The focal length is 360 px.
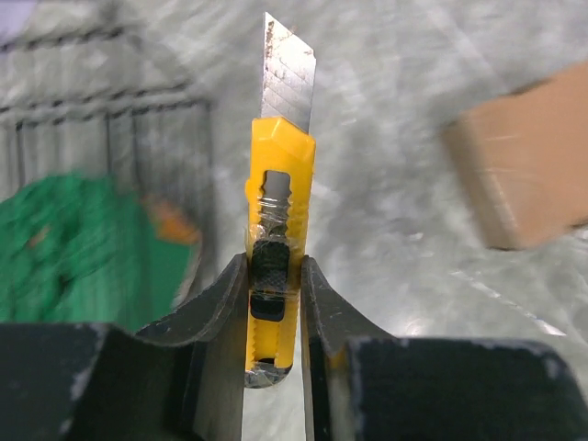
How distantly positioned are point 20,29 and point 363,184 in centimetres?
38.5

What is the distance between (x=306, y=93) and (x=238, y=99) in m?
0.24

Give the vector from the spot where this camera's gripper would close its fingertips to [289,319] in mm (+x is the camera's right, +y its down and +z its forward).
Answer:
(5, 23, 2)

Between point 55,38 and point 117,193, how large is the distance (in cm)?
25.4

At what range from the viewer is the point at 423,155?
0.33 m

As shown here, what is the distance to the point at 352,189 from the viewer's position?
33.1 centimetres

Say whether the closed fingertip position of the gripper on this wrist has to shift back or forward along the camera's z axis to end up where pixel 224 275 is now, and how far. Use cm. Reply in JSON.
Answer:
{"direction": "back", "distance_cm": 3.1}

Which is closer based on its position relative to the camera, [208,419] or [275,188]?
[208,419]

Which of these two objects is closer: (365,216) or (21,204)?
(21,204)

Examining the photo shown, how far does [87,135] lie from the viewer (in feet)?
1.17

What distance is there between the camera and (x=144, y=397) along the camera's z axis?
5.0cm

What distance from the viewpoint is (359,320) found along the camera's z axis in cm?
8.4

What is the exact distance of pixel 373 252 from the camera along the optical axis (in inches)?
12.89

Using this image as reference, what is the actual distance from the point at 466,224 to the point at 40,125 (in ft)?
1.40

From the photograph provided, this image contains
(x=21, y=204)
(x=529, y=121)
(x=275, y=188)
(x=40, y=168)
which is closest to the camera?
(x=275, y=188)

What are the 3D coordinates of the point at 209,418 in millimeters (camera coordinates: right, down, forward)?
(-18, 41, 75)

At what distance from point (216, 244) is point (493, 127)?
251 millimetres

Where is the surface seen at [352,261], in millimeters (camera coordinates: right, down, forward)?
(54, 35, 329)

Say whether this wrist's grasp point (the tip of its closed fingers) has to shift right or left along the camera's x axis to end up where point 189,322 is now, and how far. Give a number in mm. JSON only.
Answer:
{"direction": "left", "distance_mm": 17}

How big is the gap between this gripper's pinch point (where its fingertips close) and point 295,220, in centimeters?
2.5

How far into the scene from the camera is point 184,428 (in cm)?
6.5

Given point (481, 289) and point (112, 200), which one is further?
point (481, 289)

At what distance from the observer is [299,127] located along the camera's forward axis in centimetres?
12.7

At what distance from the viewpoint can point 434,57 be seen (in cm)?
32.9

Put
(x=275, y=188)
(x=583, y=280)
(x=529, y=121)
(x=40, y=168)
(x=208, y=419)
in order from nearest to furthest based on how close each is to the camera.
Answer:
1. (x=208, y=419)
2. (x=275, y=188)
3. (x=529, y=121)
4. (x=583, y=280)
5. (x=40, y=168)

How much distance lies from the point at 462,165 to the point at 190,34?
0.935 ft

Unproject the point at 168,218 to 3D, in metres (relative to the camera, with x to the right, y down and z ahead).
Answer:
(-0.094, -0.003, 0.271)
